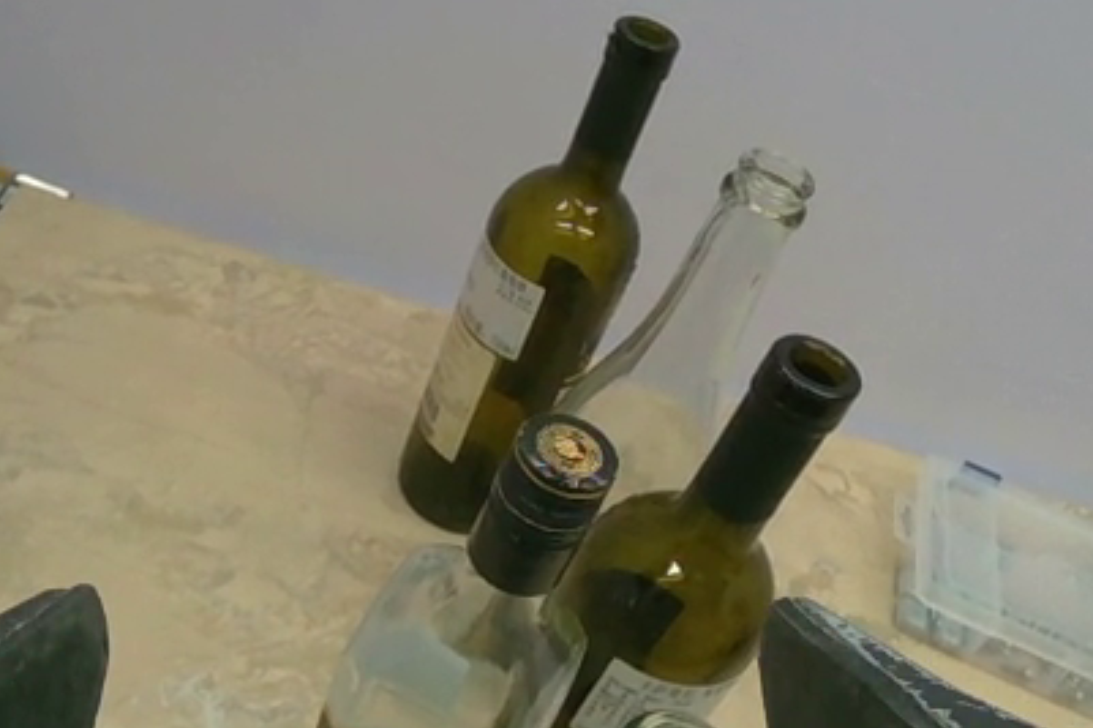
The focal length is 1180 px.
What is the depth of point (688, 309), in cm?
45.4
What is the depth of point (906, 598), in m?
0.713
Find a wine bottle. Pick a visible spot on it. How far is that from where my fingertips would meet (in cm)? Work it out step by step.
Where the fingertips would meet: pixel (430, 617), depth ≈ 14.8 cm
Wine bottle: pixel (557, 246), depth ≈ 54.4 cm
Forward = object depth - fingertip depth = 54.4 - 14.8 = 39.6 cm
Right of the fingertips ≈ 3.9 cm
Down from the fingertips ≈ -10.6 cm
Total distance = √(forward² + right² + down²) = √(39.6² + 3.9² + (-10.6)²) = 41.2 cm
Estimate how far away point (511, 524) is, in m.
0.319
